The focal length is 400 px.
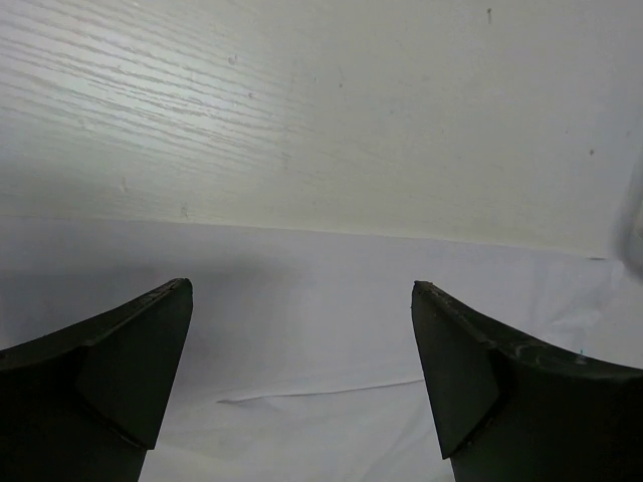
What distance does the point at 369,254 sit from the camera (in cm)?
27.9

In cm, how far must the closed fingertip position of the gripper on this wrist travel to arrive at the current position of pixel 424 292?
4.6

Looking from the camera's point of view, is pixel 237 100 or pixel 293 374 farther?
pixel 293 374

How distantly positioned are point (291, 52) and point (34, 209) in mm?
152

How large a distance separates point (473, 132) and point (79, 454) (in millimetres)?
312

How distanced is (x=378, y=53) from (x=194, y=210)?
15.0cm

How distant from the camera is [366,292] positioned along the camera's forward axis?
0.28 m

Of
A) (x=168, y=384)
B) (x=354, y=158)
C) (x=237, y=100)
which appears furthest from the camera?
(x=354, y=158)

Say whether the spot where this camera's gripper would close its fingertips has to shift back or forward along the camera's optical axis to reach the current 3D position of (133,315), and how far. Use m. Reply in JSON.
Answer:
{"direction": "back", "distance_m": 0.045}

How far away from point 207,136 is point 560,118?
32.6cm

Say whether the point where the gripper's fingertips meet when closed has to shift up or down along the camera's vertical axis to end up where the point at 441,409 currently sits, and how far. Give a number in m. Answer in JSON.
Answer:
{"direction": "down", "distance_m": 0.031}

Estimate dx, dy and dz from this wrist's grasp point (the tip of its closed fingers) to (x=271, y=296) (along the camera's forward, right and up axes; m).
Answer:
(0.097, -0.021, -0.016)

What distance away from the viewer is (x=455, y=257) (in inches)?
12.87

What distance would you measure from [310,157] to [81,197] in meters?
0.12

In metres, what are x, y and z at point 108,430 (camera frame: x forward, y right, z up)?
(0.092, -0.048, -0.044)

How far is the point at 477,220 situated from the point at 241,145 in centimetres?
21.4

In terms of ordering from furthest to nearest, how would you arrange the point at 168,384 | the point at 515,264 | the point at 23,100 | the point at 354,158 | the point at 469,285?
the point at 515,264
the point at 469,285
the point at 354,158
the point at 23,100
the point at 168,384

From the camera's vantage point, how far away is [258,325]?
0.25 metres

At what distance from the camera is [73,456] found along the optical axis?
80 millimetres

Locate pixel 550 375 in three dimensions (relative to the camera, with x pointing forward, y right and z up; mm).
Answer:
(62, 37, -21)

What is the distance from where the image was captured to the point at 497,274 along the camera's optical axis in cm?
36.3

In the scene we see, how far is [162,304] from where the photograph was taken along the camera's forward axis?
12.2cm

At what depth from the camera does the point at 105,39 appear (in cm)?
17.5

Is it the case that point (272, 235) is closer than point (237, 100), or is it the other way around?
point (237, 100)

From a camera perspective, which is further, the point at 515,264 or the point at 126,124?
the point at 515,264

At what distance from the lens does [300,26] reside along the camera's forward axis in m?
0.22

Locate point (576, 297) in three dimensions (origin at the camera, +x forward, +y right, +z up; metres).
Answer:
(0.453, 0.304, -0.061)
